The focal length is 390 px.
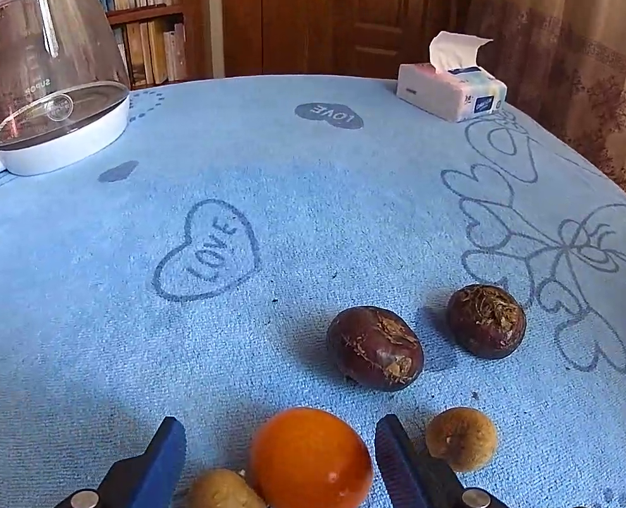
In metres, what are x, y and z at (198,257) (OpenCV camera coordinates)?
(-0.062, 0.001, 0.205)

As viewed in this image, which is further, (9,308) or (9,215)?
(9,215)

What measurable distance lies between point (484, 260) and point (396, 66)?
4.040ft

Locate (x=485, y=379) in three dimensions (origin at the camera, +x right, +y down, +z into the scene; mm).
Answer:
(81, 55, 161)

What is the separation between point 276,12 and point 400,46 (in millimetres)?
426

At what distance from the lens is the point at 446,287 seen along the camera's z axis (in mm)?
205

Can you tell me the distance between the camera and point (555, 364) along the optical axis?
16.9 cm

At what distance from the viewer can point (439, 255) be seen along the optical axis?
225 mm

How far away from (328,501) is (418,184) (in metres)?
0.238

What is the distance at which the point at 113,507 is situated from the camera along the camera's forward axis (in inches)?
2.39

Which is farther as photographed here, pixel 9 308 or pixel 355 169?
pixel 355 169

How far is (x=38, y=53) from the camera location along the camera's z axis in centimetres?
23.8

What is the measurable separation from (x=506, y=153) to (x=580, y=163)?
0.445 ft

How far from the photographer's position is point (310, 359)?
0.532 feet

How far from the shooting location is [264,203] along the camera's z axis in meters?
0.247

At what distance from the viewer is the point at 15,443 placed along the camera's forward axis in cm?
11.1

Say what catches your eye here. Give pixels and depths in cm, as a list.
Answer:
- orange kumquat (311, 465): 9.9 cm

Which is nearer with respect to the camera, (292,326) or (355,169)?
(292,326)
